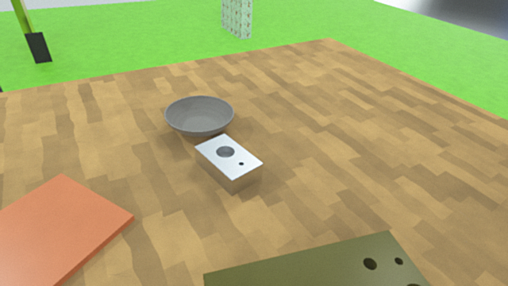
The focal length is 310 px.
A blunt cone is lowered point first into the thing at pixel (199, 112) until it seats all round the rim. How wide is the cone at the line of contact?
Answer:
0.090 m
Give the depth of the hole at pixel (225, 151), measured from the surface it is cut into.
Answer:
0.009 m
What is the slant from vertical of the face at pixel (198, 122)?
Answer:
90 degrees
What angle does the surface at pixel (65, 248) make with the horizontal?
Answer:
0 degrees
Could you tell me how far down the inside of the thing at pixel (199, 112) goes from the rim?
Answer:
0.022 m
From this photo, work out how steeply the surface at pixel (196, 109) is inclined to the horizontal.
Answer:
38 degrees
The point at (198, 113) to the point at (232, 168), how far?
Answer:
0.149 m
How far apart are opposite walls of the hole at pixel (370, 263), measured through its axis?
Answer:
0.010 m
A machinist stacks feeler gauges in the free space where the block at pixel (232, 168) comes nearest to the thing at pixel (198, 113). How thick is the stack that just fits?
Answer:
0.012 m
